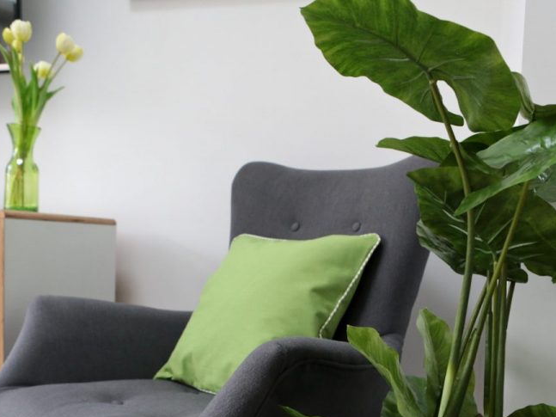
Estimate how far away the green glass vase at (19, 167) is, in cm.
181.7
